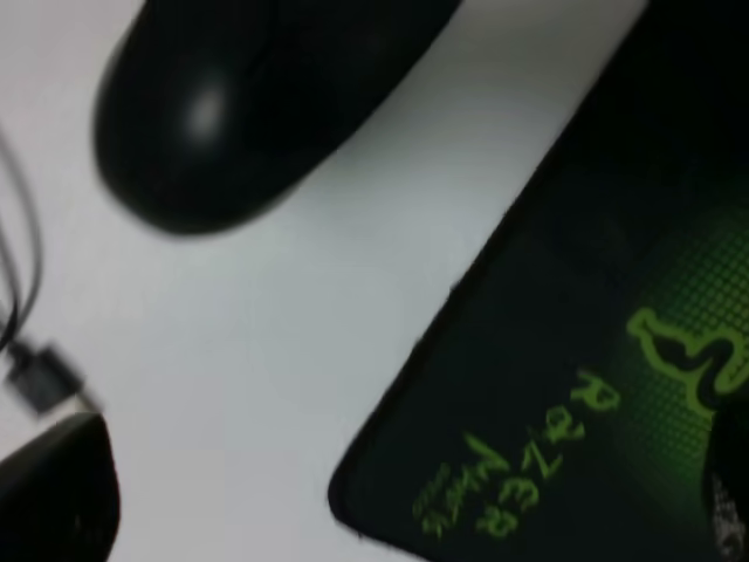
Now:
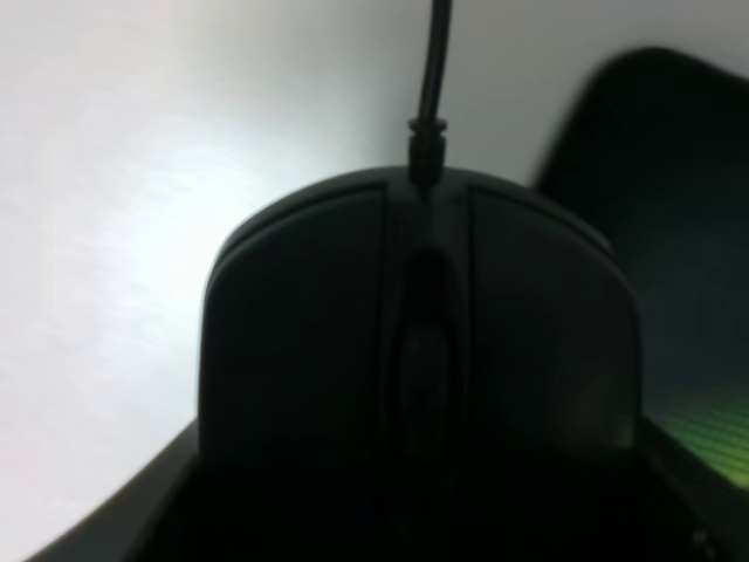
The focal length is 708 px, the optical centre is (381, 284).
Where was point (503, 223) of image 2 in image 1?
moved
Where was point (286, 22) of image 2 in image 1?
out of view
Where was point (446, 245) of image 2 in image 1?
moved
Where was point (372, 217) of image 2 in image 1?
moved
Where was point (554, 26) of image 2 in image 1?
out of view
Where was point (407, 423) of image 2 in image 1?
moved
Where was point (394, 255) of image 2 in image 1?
moved
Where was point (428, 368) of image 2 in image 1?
moved
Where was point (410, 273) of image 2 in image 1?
moved
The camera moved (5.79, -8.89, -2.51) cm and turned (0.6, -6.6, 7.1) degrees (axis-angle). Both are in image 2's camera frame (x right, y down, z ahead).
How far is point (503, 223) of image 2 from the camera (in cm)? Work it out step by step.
In image 1: it moved, so can't triangulate
Depth by eye ≈ 8.7 cm
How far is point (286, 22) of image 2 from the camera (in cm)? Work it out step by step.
In image 1: out of view, so can't triangulate
Depth by eye ≈ 17.2 cm
